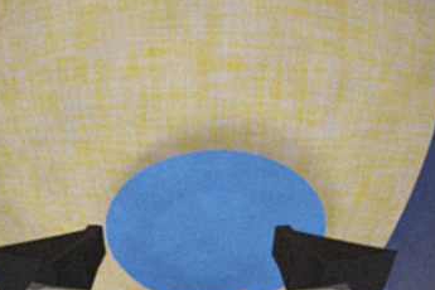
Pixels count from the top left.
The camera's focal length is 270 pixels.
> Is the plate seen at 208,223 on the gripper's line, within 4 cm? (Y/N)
N
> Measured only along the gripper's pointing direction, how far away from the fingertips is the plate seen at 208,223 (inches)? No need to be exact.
Something like 6 in.
